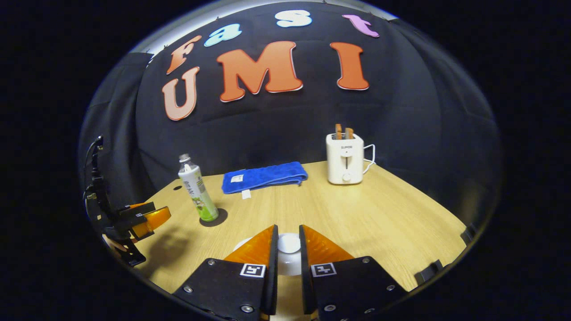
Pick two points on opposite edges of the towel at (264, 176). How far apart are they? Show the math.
Physical size ~ 36.3 cm
Edge pixels: (222, 182), (306, 172)
Size in the image = sqrt((306 - 222)**2 + (182 - 172)**2) = 85 px
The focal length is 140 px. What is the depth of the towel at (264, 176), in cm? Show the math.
Distance from the camera = focal length * physical size / size in the image = 140 * 36.3 / 85 = 59.8 cm
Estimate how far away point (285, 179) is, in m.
0.562
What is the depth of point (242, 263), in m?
0.068
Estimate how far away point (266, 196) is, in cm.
48.0
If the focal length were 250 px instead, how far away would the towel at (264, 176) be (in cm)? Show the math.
Distance from the camera = focal length * physical size / size in the image = 250 * 36.3 / 85 = 106.8 cm
